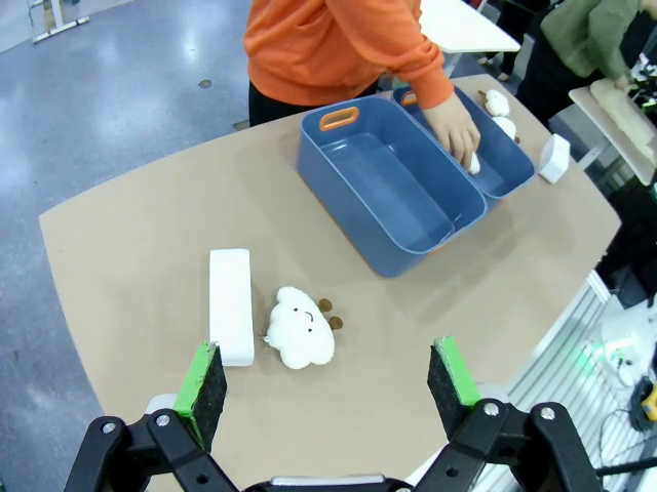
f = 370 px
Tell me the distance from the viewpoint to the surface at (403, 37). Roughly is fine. Roughly 0.49 m from the viewpoint.
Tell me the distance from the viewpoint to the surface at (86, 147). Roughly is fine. Roughly 1.56 m from the viewpoint.
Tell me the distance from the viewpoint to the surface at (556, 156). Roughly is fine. Roughly 0.74 m from the viewpoint.
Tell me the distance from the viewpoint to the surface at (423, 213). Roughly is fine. Roughly 0.62 m from the viewpoint.
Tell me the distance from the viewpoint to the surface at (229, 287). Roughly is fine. Roughly 0.41 m from the viewpoint.
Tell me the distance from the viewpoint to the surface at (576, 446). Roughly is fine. Roughly 0.07 m from the viewpoint.
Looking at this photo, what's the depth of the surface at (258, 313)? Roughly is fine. Its depth is about 0.48 m.
